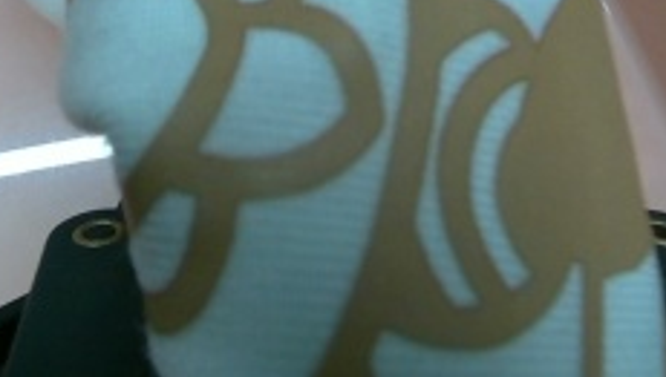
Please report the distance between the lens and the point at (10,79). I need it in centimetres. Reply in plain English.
Relative to the camera, the point at (10,79) sits at a depth of 12.6 centimetres.

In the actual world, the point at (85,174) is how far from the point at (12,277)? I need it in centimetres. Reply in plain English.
Measured in 3D, the distance from the point at (85,174) to the point at (12,277) is 2.4 centimetres.

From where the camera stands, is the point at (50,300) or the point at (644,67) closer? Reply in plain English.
Of the point at (50,300) and the point at (644,67), nearest the camera position is the point at (50,300).

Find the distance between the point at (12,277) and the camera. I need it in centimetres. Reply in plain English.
The z-distance from the camera to the point at (12,277) is 11.7 centimetres.

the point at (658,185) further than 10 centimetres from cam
yes

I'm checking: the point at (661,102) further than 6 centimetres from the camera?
yes

